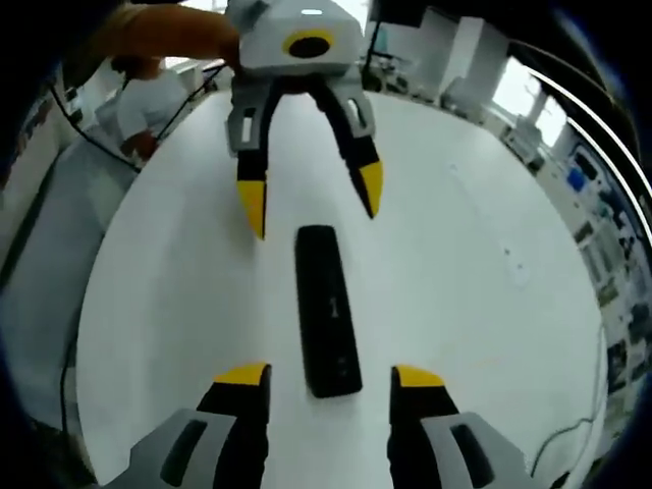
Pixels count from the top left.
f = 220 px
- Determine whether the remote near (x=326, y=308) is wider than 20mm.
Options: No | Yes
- Yes
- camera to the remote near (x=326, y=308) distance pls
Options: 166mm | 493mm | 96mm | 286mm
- 166mm
